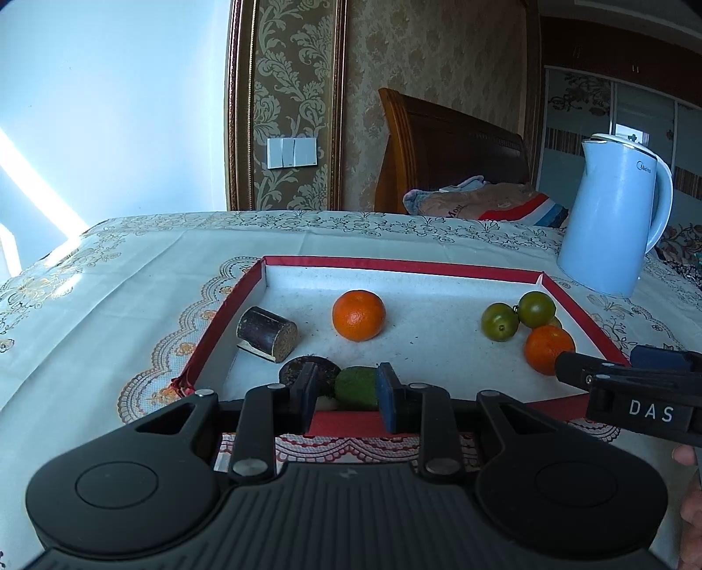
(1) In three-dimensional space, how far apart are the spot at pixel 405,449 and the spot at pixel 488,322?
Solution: 13.9 cm
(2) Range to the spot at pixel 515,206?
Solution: 134.1 cm
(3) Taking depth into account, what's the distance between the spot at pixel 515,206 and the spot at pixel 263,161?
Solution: 112.7 cm
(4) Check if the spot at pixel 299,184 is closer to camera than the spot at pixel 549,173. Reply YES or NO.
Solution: YES
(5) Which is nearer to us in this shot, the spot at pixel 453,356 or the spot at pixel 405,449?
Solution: the spot at pixel 405,449
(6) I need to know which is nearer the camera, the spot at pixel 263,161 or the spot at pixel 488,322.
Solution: the spot at pixel 488,322
